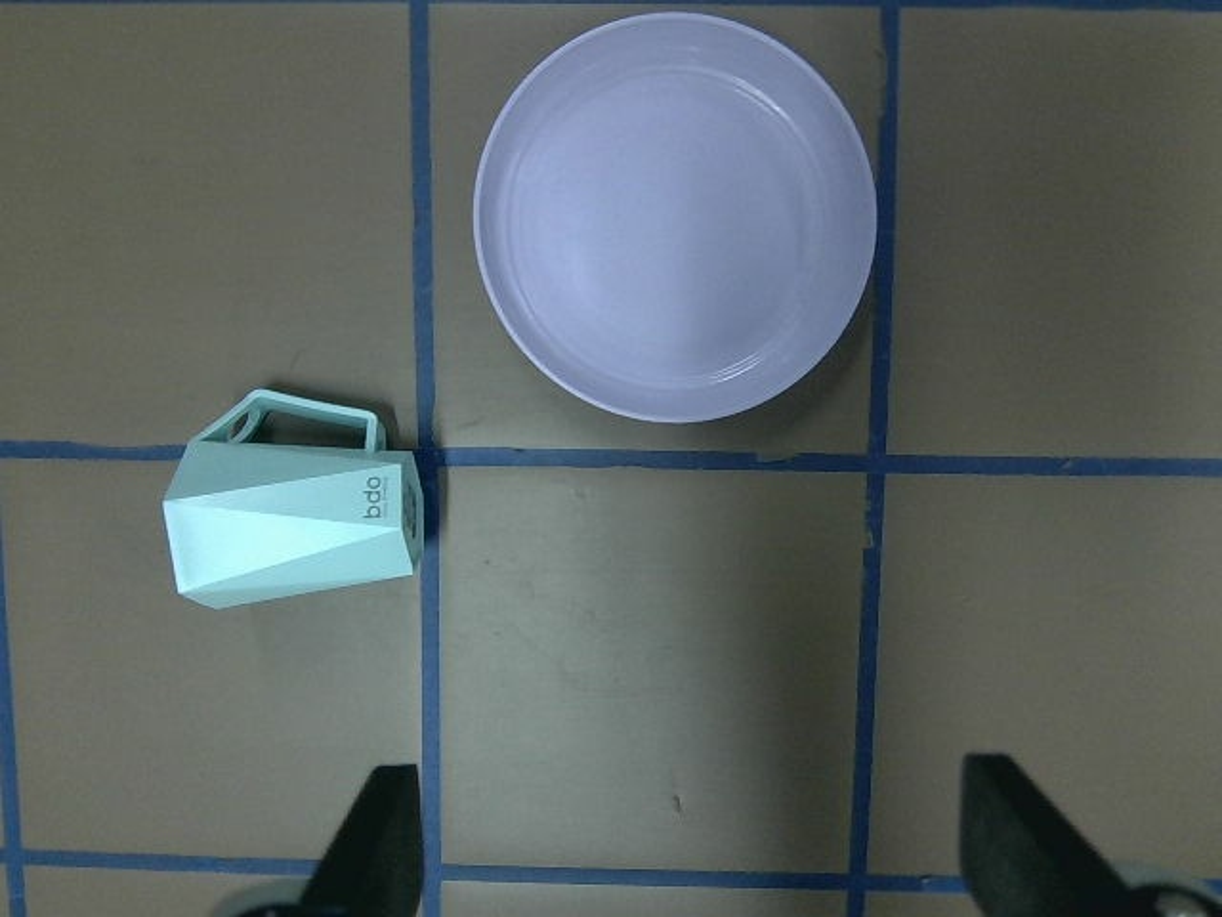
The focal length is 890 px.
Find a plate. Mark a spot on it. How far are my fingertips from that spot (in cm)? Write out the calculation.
Where the fingertips would meet: pixel (684, 779), depth ≈ 16.0 cm
Plate: pixel (676, 218), depth ≈ 45.9 cm
Forward = object depth - fingertip depth = 45.9 - 16.0 = 29.9 cm
Right of the fingertips ≈ 1.9 cm
Down from the fingertips ≈ -18.4 cm
Distance = √(forward² + right² + down²) = √(29.9² + 1.9² + (-18.4)²) = 35.2 cm
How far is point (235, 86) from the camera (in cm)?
46.1
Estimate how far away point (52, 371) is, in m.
0.48
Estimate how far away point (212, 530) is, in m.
0.41
